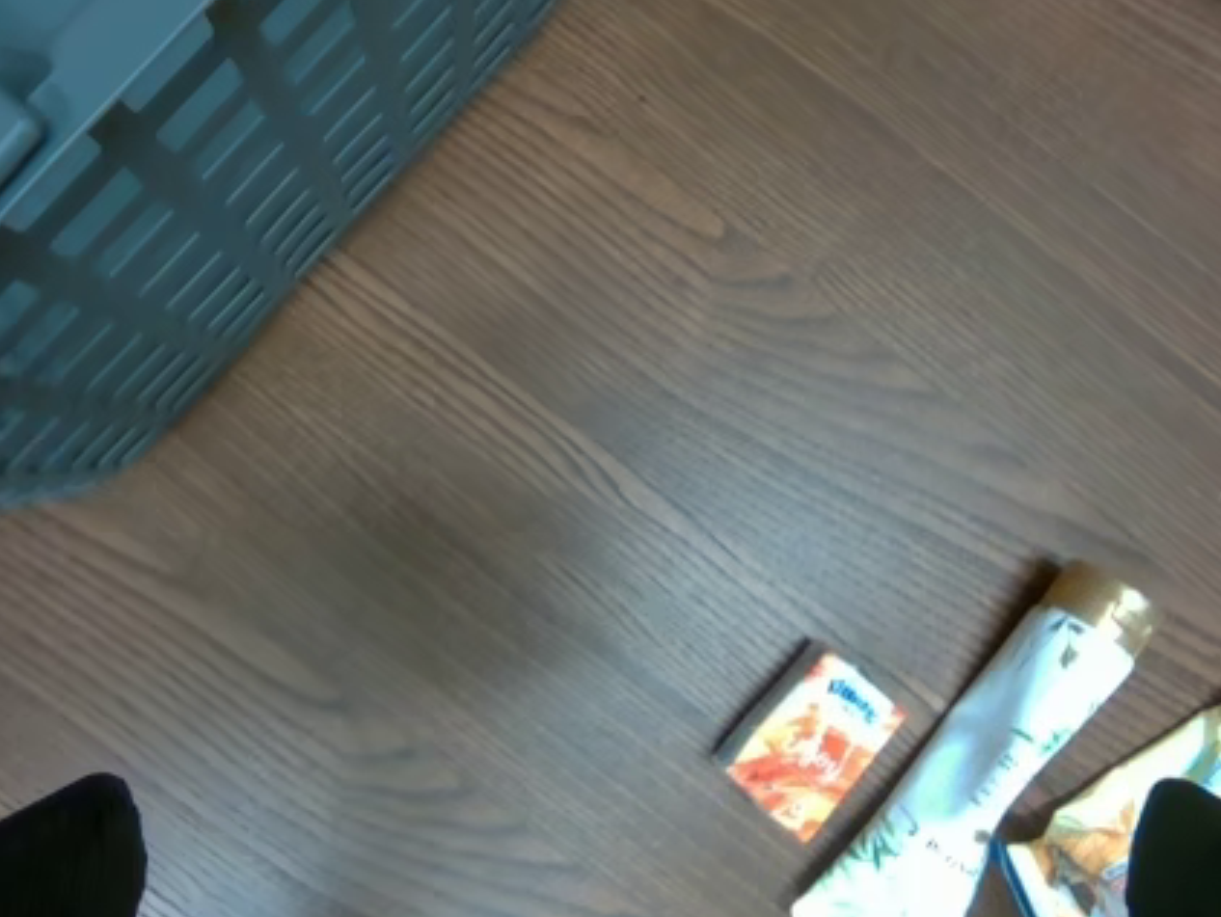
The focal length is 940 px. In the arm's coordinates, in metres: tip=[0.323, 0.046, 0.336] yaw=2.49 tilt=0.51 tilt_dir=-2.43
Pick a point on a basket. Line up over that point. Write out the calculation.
Basket: at (24, 192)
Spot straight below the gripper: (534, 601)
Offset right in the image ≈ -0.112 m
Offset up in the image ≈ 0.099 m
Image right, in the arm's axes = (cos(yaw), sin(yaw)) = (cos(2.49), sin(2.49)) = (-0.795, 0.606)
Image up, in the arm's axes = (-sin(yaw), cos(yaw)) = (-0.606, -0.795)
Move = offset right · image right + offset up · image up = -0.112 · (-0.795, 0.606) + 0.099 · (-0.606, -0.795) = (0.029, -0.147) m
Goal = tip + move = (0.323, 0.046) + (0.029, -0.147) = (0.352, -0.101) m
Length of the move = √(0.029² + (-0.147)²) = 0.150 m
Lined up before the move (within 0.02 m)? 0.150 ≥ 0.02, so no
